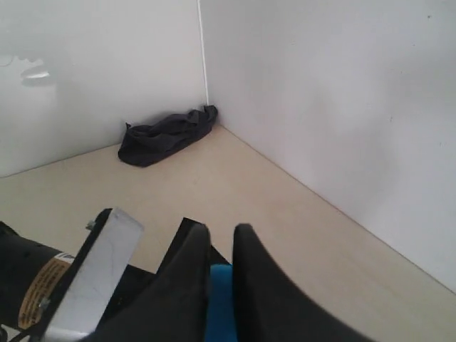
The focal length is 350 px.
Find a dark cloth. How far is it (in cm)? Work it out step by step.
Position in the image: (167, 135)
Edges: (119, 149), (212, 127)
Apparent size = sqrt((212 - 119)**2 + (149 - 127)**2) = 96 px
True size ~ 22.9 cm
Depth = focal length * true size / apparent size = 350 * 22.9 / 96 = 83.5 cm
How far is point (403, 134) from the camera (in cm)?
40.0
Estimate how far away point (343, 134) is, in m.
0.489
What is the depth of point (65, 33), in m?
0.659
